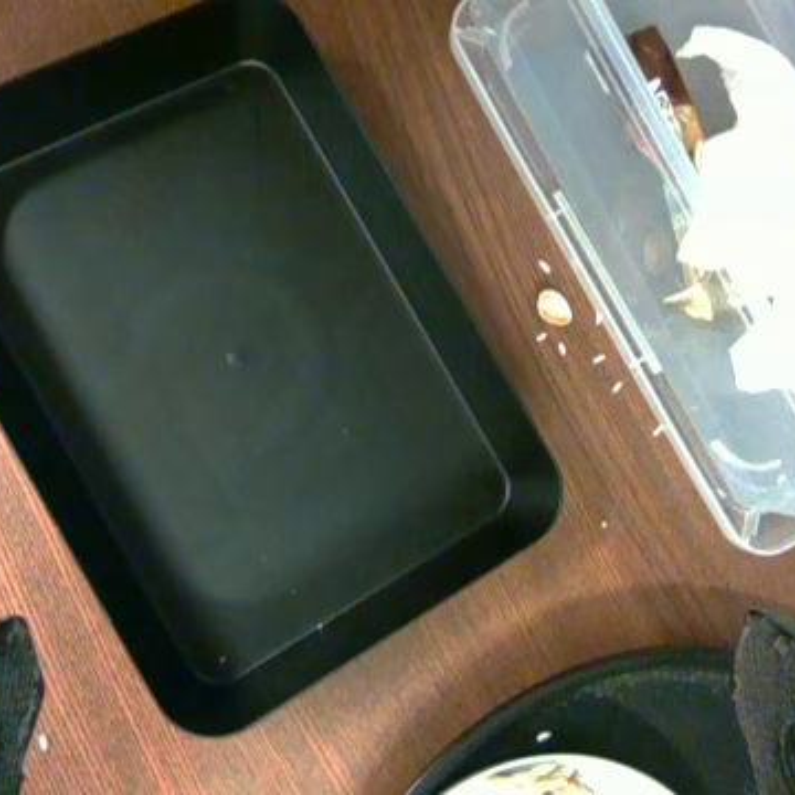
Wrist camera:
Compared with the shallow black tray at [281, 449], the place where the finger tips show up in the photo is lower.
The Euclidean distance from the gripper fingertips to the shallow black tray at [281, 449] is 24.0 cm.
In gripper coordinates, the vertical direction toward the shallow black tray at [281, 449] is down.
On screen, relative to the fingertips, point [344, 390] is higher.
